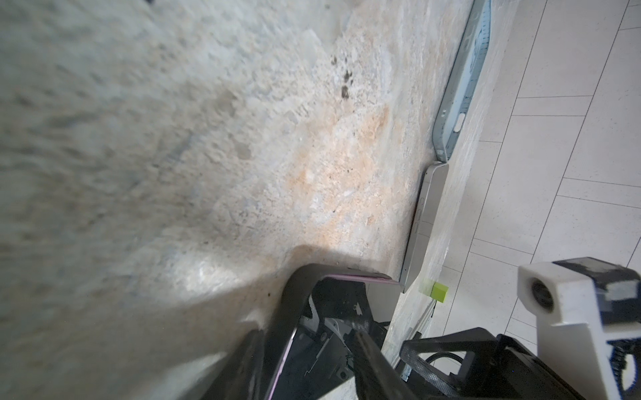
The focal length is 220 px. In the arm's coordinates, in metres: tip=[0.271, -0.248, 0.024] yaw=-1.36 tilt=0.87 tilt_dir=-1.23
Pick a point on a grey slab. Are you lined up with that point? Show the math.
Grey slab: at (423, 222)
Spot straight below the gripper: (296, 334)
Error right in the picture ≈ 0.205 m
Error up in the picture ≈ -0.017 m (as if seen from straight overhead; perspective puts the point's pixel above the landing spot)
Picture right, in the arm's axes = (cos(yaw), sin(yaw)) = (cos(-1.36), sin(-1.36)) = (0.209, -0.978)
Picture up, in the arm's axes = (-sin(yaw), cos(yaw)) = (0.978, 0.209)
Move = error right × picture right + error up × picture up = 0.205 × (0.209, -0.978) + (-0.017) × (0.978, 0.209) = (0.026, -0.204) m
Target = tip + move = (0.271, -0.248) + (0.026, -0.204) = (0.297, -0.452) m
Length of the move = √(0.026² + (-0.204)²) = 0.206 m
Lined up (within 0.02 m)? 0.206 ≥ 0.02, so no
